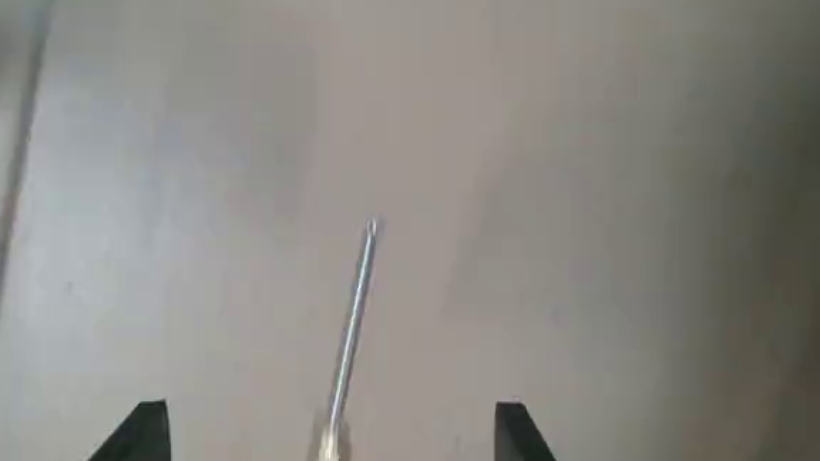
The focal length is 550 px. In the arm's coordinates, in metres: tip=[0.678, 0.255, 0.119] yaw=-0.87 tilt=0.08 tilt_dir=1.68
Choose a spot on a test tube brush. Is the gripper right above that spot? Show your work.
Test tube brush: pixel (343, 377)
Where the gripper would land: (364, 311)
Gap right in the picture ≈ -0.011 m
Gap up in the picture ≈ -0.034 m
Picture right, in the arm's axes = (cos(yaw), sin(yaw)) = (cos(-0.87), sin(-0.87)) = (0.645, -0.764)
Picture up, in the arm's axes = (-sin(yaw), cos(yaw)) = (0.764, 0.645)
Move = gap right × picture right + gap up × picture up = -0.011 × (0.645, -0.764) + (-0.034) × (0.764, 0.645) = (-0.033, -0.014) m
Target = tip + move = (0.678, 0.255) + (-0.033, -0.014) = (0.645, 0.241) m
Length of the move = √((-0.033)² + (-0.014)²) = 0.036 m
Lined up (within 0.02 m)? 0.036 ≥ 0.02, so no
